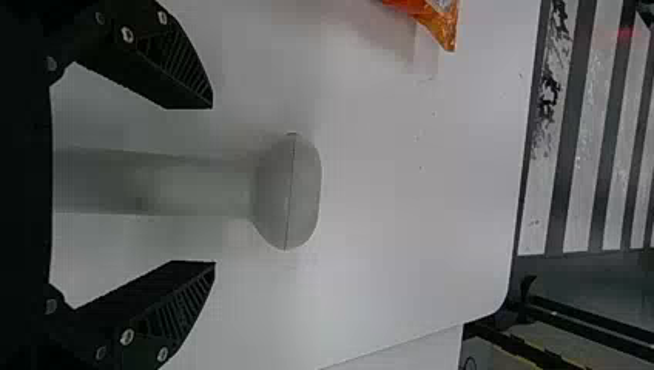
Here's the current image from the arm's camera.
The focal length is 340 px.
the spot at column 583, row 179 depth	2.665m.
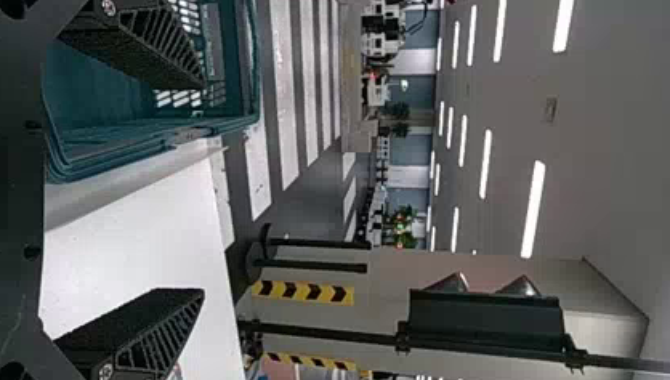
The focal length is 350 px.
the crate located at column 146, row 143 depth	0.256m.
